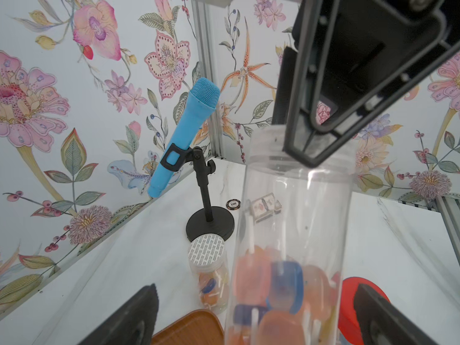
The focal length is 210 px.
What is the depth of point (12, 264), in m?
0.362
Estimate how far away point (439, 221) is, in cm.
50.2
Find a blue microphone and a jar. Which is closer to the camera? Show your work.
Blue microphone: pixel (203, 96), depth ~ 33.7 cm
Jar: pixel (207, 254), depth ~ 29.0 cm
Compare the depths: 29.0 < 33.7
Closer to the camera: jar
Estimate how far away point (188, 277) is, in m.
0.393
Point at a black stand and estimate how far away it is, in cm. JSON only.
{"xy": [213, 220], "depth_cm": 48.6}
